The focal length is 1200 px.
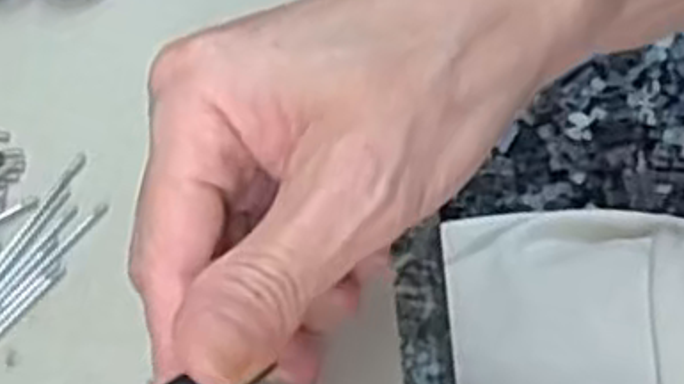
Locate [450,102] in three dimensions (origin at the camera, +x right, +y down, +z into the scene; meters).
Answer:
(0.022, -0.018, 0.245)

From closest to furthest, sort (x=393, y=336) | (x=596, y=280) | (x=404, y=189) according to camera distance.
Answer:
(x=404, y=189) < (x=393, y=336) < (x=596, y=280)

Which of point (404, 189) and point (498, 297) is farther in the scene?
point (498, 297)

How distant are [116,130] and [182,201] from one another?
3.90 inches

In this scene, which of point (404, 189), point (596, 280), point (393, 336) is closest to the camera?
point (404, 189)

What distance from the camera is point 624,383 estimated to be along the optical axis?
1.569 ft

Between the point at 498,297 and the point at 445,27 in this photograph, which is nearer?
the point at 445,27

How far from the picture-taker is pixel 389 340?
0.316 meters

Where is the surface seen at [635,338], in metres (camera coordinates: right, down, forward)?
(0.117, 0.059, 0.481)

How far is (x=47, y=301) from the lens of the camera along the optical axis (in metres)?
0.320

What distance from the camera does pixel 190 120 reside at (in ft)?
0.805

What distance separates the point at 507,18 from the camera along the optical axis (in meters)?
0.252

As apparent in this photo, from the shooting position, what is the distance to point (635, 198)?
2.812ft

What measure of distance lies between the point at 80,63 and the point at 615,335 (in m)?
0.248

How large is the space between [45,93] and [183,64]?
113 mm

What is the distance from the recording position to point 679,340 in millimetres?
469

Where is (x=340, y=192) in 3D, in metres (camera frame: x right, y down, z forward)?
(0.000, 0.000, 0.237)

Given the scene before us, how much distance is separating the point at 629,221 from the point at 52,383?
1.068 ft

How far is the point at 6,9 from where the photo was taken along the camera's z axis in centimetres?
35.7

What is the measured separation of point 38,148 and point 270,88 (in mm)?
120

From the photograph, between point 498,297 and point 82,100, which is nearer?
point 82,100

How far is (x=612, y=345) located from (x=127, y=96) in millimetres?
237

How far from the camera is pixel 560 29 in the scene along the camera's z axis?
0.261 metres
